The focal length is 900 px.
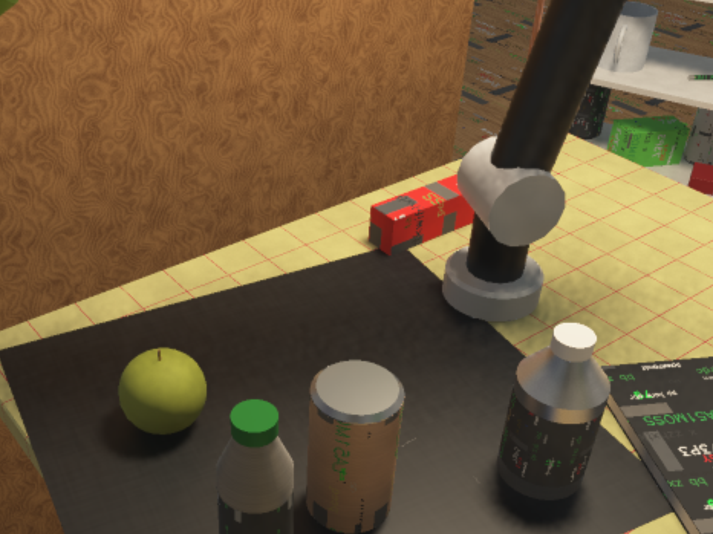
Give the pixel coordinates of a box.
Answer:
(418, 216)

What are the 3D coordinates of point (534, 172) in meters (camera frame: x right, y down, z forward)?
(0.158, -0.083, 0.828)

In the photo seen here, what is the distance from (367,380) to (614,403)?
0.276m

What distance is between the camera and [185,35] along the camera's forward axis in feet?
3.449

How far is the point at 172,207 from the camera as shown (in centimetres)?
115.0

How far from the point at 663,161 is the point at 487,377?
1.155 meters

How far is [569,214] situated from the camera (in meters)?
1.090

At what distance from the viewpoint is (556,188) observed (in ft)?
2.745

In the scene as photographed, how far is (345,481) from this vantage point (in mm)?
630

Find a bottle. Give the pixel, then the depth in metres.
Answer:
(256, 504), 0.556 metres

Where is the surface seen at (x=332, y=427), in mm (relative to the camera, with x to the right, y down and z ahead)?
(-16, 110, 607)

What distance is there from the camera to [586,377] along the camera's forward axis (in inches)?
26.04

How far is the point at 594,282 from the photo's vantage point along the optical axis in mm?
973

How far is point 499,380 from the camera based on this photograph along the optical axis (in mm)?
829
